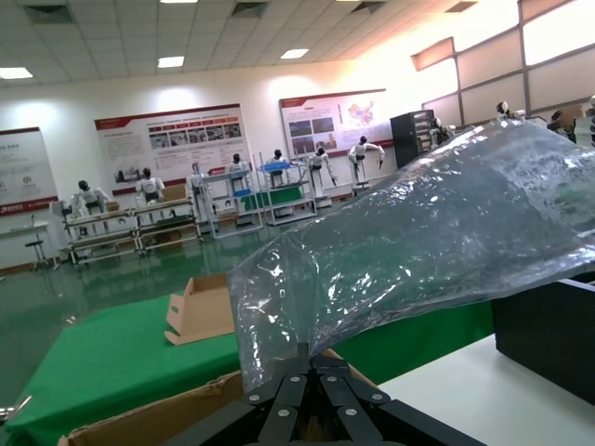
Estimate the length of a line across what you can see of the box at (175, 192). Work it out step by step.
Real span ≈ 40.7 cm
Edge pixels: (163, 194), (185, 191)
Span in the image = √((185 − 163)² + (194 − 191)²) = 22 px
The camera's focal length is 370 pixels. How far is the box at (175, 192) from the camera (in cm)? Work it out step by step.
Depth = focal length × real span ÷ span in the image = 370 × 40.7 ÷ 22 = 684.5 cm
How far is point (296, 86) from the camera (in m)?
8.877
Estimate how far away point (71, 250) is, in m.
6.375
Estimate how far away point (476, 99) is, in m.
8.035
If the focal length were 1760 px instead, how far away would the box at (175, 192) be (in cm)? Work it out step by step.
Depth = focal length × real span ÷ span in the image = 1760 × 40.7 ÷ 22 = 3256.0 cm
